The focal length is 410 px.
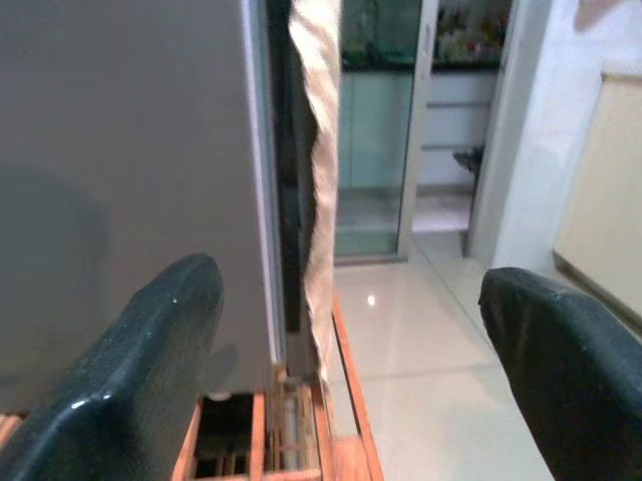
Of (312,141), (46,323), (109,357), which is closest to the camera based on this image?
(109,357)

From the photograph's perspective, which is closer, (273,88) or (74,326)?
(273,88)

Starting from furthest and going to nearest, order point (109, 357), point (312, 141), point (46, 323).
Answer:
point (46, 323) > point (312, 141) > point (109, 357)

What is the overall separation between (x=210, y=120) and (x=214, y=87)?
0.016 metres

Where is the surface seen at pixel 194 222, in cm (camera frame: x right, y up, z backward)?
(-7.2, 1.1, -23.1)

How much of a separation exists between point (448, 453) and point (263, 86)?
0.914 meters

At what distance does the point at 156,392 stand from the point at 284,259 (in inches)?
7.17

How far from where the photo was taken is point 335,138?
0.203 meters

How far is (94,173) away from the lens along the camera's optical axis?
0.210m

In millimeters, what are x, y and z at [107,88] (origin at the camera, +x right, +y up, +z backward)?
(-101, 73, -192)

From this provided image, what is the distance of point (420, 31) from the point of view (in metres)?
1.200

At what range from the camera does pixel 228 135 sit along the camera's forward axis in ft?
0.692

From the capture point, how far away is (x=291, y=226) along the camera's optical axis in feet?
0.765

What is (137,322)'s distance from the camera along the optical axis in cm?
6.7

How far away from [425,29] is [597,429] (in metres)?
1.346

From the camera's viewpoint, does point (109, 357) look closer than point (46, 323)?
Yes

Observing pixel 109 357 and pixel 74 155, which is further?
pixel 74 155

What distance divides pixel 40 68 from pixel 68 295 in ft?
0.412

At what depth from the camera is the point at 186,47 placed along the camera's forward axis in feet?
0.621

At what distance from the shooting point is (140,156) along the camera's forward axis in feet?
0.686

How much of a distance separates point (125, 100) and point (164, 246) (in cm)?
8.1

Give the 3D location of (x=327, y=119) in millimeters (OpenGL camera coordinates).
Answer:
(3, 58, -195)

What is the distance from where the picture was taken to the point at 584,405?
0.064 m
